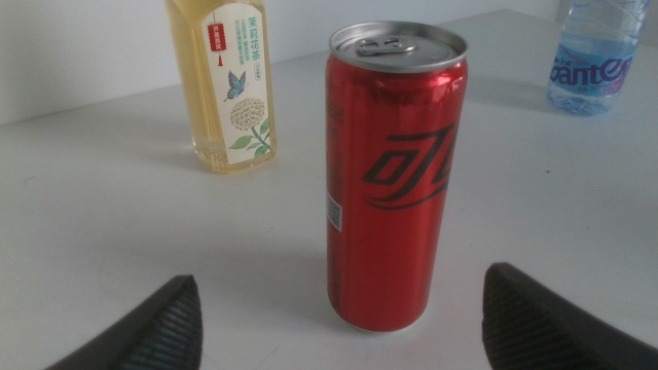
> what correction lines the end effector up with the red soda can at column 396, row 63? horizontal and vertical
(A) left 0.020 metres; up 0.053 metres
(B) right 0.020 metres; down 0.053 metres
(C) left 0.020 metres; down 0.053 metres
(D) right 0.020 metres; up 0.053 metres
D
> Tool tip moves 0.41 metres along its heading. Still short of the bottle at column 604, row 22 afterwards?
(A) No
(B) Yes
A
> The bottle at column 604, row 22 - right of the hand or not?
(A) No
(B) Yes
B
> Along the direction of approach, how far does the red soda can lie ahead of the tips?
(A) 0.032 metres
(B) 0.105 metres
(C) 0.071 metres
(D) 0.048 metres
C
